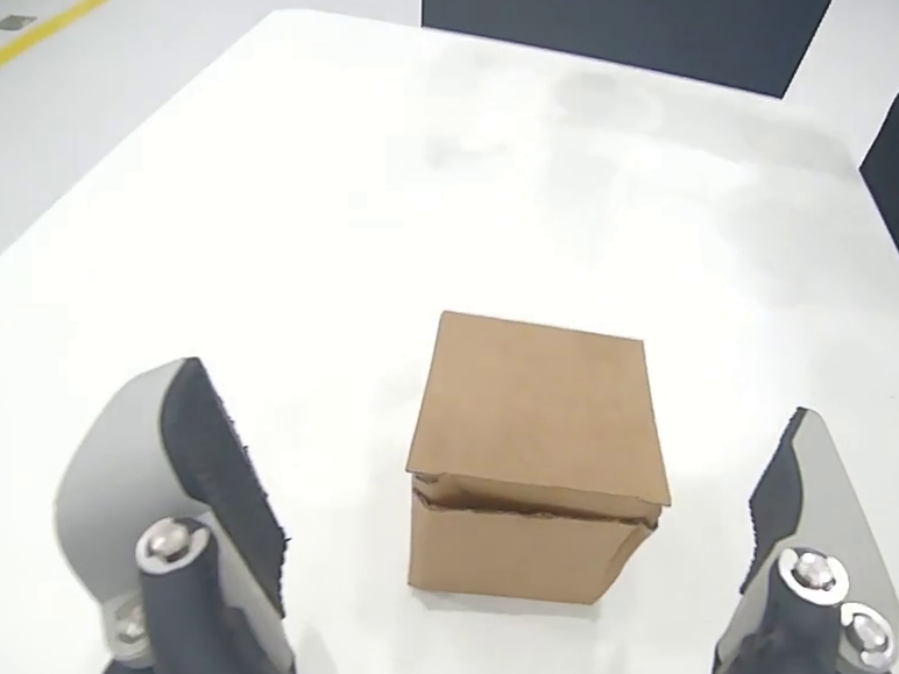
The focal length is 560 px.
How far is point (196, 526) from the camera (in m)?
0.081
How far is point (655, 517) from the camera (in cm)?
17.3
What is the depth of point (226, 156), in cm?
40.0
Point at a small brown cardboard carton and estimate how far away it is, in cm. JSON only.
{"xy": [533, 460], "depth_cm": 16.9}
